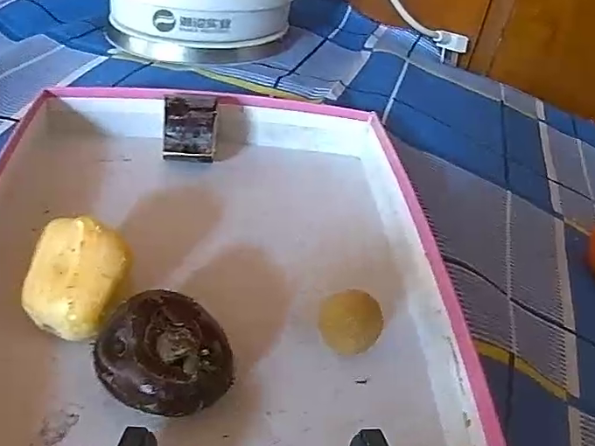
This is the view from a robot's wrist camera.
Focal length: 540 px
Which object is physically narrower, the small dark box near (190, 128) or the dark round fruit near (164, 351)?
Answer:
the small dark box
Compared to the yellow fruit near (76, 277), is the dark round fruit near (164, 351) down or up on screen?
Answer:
down
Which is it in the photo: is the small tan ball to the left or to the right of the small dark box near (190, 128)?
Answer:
right
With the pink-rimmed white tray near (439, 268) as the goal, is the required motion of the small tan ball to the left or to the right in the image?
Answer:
right
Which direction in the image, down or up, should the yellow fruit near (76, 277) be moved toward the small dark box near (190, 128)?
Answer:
up
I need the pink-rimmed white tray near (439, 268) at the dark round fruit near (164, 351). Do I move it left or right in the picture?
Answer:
left
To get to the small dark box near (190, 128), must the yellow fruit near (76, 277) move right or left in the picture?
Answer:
right
